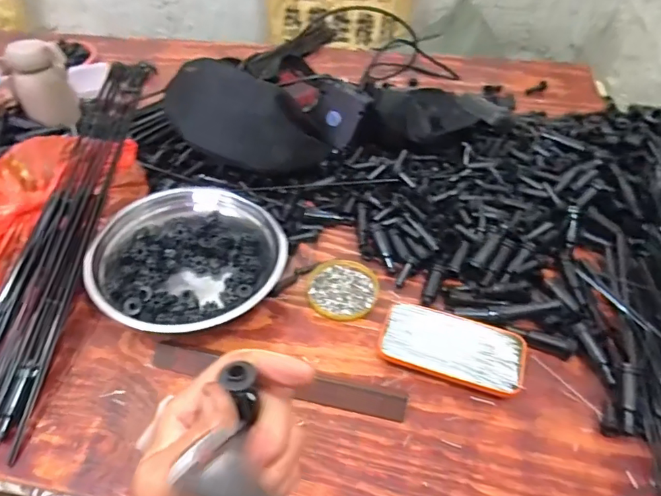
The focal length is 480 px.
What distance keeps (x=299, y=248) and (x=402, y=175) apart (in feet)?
0.577

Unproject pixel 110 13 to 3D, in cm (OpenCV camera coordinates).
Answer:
(-89.3, -94.6, 193.9)

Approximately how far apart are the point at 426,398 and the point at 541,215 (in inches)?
11.36

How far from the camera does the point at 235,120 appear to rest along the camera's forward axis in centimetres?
64.9

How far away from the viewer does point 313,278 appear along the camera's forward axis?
23.56 inches

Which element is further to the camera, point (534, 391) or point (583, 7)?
point (583, 7)

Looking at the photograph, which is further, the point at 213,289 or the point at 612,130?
the point at 612,130

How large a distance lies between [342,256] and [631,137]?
1.478 ft

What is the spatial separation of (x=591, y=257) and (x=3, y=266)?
712mm

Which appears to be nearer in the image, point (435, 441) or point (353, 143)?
point (435, 441)

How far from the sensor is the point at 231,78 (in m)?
0.673

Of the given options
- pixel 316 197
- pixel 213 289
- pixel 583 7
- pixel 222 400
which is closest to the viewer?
pixel 222 400

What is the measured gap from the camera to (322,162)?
2.322ft

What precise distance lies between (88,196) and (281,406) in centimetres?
46.2

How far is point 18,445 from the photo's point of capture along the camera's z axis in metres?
0.434

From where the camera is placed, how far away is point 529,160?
0.697 meters

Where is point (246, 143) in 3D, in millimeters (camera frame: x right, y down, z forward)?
(-114, -139, 644)

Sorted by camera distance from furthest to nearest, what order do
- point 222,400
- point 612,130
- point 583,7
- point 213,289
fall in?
point 583,7
point 612,130
point 213,289
point 222,400

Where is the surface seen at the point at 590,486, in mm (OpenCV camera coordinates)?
(233, 216, 447)

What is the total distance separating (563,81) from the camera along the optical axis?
95.5 cm

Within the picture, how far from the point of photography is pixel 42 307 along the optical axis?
1.649 feet

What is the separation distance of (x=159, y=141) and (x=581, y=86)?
770 mm

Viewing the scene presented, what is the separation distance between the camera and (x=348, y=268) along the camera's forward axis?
1.986 ft
